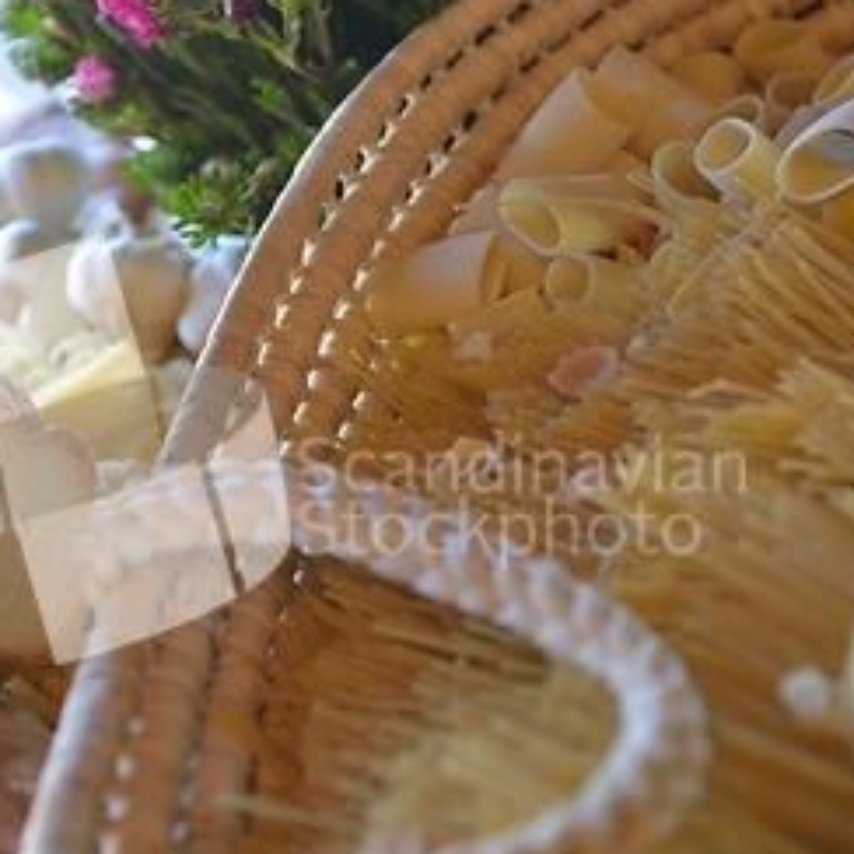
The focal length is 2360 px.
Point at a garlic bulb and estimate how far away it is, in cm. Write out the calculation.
Position in the image: (131, 285)
Edges: (96, 232), (169, 344)
Apparent size = √((169 - 96)² + (344 - 232)²) = 134 px
Real size ≈ 4.9 cm
Distance = focal length · real size / apparent size = 2360 · 4.9 / 134 = 86.3 cm
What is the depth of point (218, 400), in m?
0.638
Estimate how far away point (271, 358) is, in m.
0.657
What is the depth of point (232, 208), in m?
0.812
